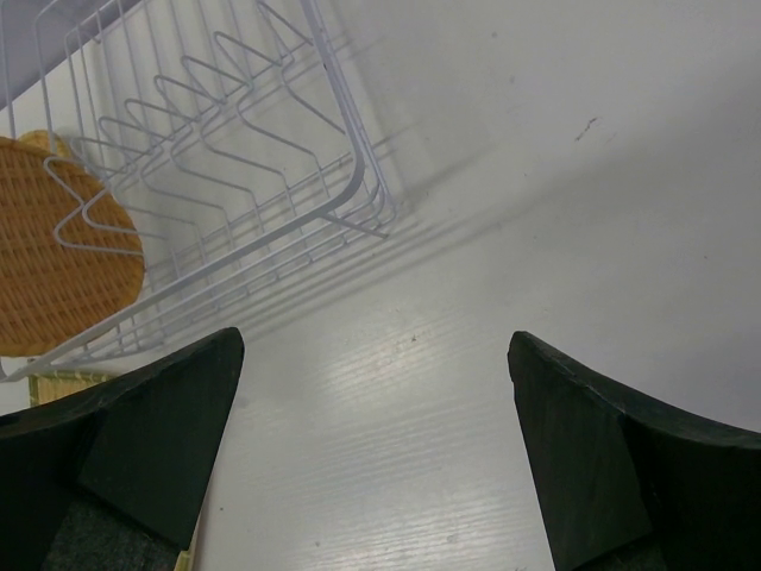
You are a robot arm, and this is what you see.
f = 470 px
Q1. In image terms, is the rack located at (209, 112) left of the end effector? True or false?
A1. true

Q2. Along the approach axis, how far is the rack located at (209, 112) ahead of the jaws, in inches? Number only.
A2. 12.2

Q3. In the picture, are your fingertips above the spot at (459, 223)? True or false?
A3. false

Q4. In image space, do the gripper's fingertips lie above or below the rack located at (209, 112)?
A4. below

